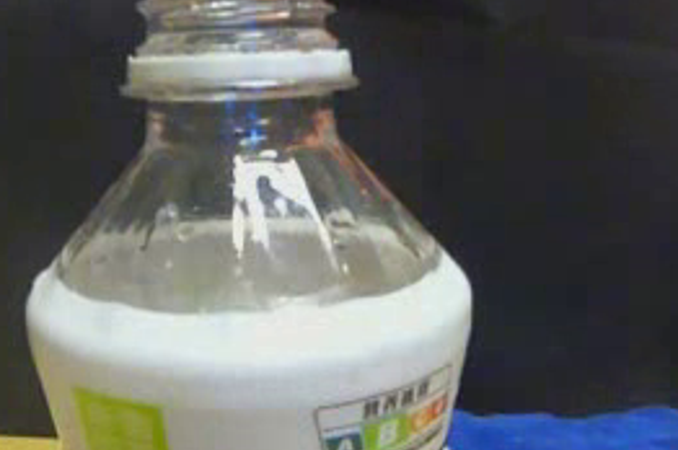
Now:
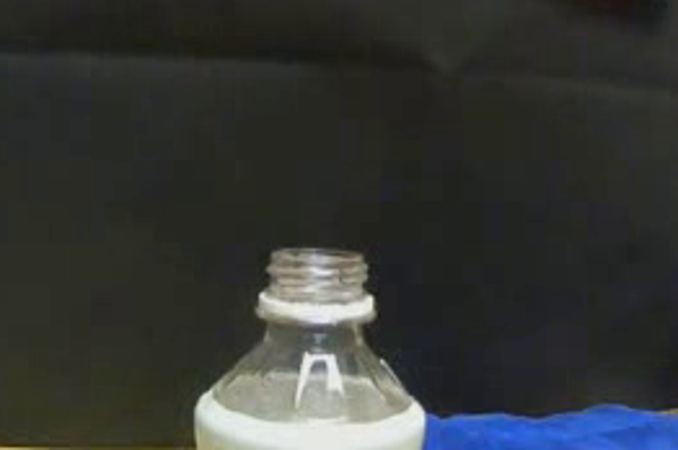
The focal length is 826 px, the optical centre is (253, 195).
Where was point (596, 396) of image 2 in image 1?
[641, 396]
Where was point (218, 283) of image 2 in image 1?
hidden
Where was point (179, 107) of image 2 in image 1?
hidden
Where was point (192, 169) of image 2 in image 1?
hidden
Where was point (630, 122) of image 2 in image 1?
out of view
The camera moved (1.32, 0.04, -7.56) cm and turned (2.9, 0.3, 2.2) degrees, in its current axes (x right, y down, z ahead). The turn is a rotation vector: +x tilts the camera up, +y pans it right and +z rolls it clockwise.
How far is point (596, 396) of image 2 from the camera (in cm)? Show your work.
Match in image 1: (641, 396)
Lens distortion: too large to triangulate
Depth ≈ 62.2 cm
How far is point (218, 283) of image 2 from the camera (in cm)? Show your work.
Match in image 1: hidden, so can't triangulate
Depth ≈ 56.1 cm
